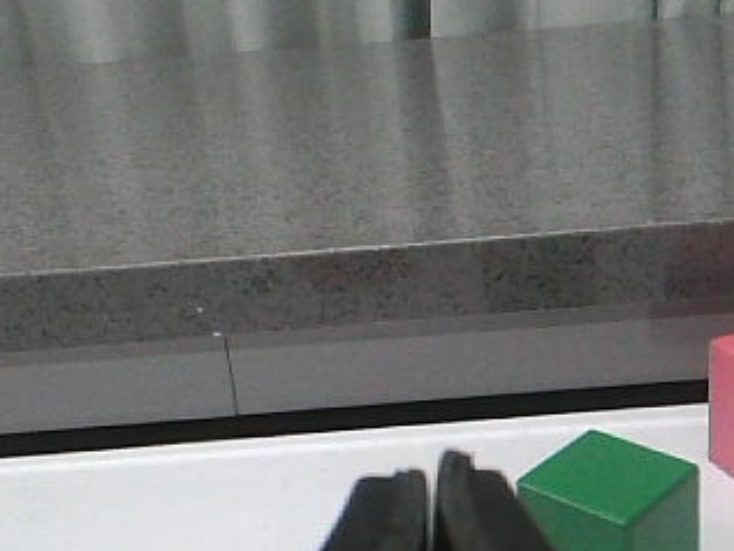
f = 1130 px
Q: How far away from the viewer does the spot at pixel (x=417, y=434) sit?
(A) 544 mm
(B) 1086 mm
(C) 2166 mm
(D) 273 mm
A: A
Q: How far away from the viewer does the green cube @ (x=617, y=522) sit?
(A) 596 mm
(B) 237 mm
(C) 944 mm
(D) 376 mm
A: D
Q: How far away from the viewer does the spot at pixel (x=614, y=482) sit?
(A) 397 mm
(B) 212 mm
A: A
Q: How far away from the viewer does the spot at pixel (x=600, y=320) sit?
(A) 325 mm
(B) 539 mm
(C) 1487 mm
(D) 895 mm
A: B
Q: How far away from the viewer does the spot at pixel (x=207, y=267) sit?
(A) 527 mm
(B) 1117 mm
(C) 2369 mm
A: A
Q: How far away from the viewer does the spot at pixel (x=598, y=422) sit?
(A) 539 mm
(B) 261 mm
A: A
